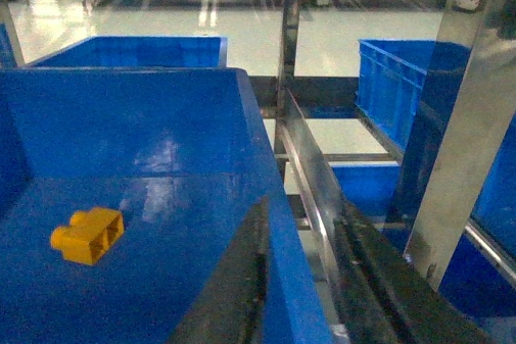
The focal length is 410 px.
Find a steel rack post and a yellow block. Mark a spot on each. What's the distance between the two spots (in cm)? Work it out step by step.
Steel rack post: pixel (469, 78), depth ≈ 21.6 cm
Yellow block: pixel (89, 234), depth ≈ 45.2 cm
Difference across the image ≈ 33.4 cm
Depth difference = 45.2 − 21.6 = 23.6 cm
Distance = √(difference across the image² + depth difference²) = √(33.4² + 23.6²) = 40.9 cm
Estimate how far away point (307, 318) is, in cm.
19.5
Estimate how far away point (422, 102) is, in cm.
25.6
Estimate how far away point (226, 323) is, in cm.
6.5
